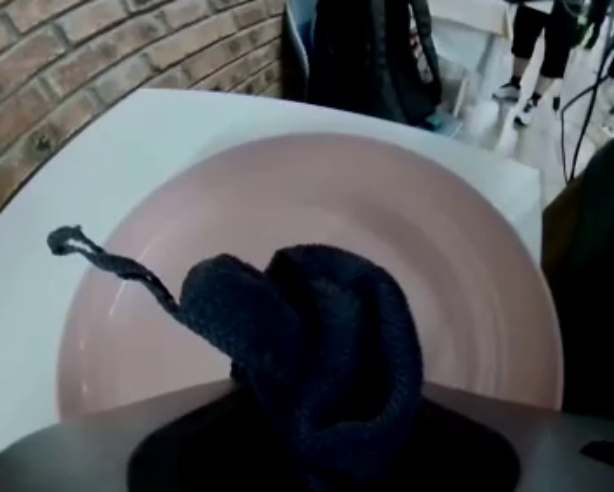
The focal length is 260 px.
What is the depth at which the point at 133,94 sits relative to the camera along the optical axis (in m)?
0.390

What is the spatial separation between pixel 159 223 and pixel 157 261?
0.028 meters

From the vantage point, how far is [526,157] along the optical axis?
1296mm

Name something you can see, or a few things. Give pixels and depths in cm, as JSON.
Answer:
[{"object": "plate", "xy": [486, 275], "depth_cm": 12.5}, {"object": "cloth", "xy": [326, 327], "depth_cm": 9.3}]

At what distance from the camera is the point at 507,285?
11.5 centimetres

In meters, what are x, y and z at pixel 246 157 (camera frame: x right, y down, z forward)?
(-0.046, -0.068, 0.193)

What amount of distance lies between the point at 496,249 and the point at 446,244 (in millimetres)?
29

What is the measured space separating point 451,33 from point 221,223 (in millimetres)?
1692

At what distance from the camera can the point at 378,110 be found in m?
0.677

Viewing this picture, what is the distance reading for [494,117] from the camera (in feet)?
4.977

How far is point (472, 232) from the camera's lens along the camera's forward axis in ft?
0.438

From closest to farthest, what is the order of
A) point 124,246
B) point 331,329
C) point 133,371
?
point 331,329 → point 133,371 → point 124,246

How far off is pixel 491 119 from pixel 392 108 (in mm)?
1400

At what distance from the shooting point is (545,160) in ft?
4.192

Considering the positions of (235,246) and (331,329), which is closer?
(331,329)

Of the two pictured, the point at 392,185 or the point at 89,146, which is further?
the point at 89,146

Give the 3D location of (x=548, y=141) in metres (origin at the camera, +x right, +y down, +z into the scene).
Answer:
(1.689, -0.747, 1.378)

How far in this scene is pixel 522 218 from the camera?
160 mm
